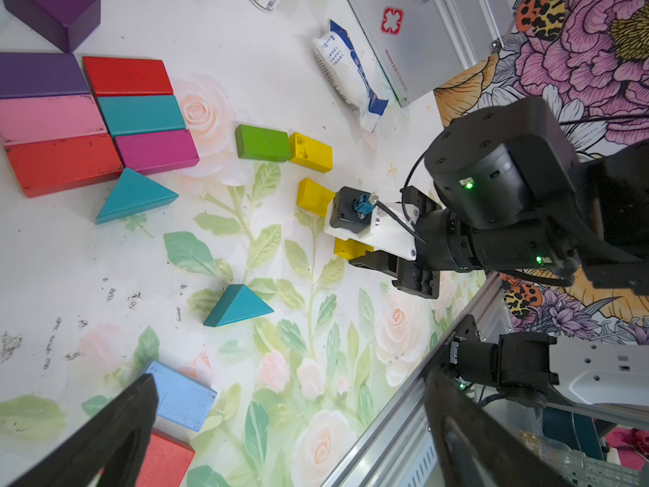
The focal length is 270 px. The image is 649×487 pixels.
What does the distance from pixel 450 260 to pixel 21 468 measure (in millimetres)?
347

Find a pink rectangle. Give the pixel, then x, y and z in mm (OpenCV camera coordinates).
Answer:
[44, 118], at (-193, -81, 164)

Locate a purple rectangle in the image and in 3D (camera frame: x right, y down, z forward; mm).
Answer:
(25, 76), at (-203, -106, 160)

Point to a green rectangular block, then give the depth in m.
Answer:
(262,143), 0.286 m

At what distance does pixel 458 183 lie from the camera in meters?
0.199

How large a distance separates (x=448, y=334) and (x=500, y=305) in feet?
0.897

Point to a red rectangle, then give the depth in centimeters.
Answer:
(62, 164), 16.8 centimeters

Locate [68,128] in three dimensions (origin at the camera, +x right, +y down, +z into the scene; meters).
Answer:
(-0.183, -0.077, 0.173)

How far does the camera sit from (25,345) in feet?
0.512

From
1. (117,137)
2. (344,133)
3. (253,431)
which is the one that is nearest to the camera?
(117,137)

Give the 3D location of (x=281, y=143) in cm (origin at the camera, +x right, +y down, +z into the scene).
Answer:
(-5.0, -10.6, 30.3)

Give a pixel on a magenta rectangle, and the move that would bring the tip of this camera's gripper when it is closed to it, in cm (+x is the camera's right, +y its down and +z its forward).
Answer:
(157, 149), offset (-12.9, -12.2, 11.7)

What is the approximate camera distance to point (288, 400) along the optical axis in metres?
0.282

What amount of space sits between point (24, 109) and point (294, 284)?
0.838 feet

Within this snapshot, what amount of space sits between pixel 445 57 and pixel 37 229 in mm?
546

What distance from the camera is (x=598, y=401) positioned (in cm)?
36.9

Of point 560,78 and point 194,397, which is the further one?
point 560,78

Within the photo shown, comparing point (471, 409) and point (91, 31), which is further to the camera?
point (91, 31)

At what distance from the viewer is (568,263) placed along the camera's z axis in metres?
0.219

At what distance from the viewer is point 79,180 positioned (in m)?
0.175

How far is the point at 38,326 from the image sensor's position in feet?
0.529

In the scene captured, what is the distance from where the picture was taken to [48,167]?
163 millimetres

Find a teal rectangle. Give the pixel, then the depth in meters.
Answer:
(140, 114), 0.207 meters
